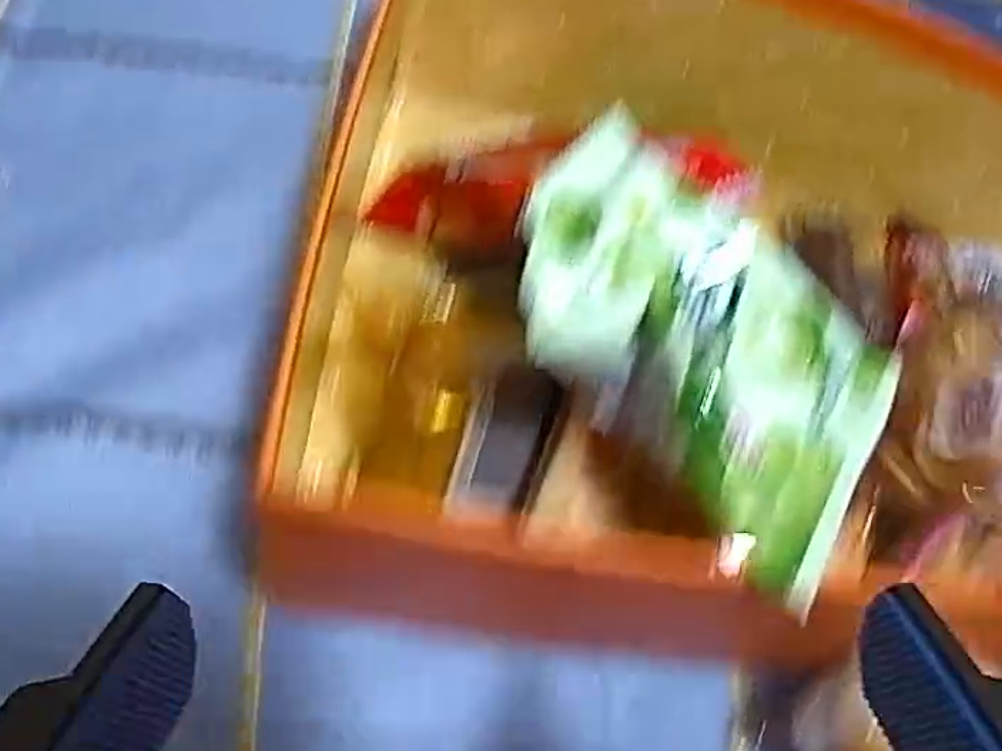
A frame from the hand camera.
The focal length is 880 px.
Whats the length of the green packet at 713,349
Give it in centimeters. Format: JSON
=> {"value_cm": 9.9}
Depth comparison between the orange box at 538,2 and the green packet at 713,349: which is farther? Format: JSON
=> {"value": "orange box"}
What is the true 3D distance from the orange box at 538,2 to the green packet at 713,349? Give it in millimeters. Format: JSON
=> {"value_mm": 168}
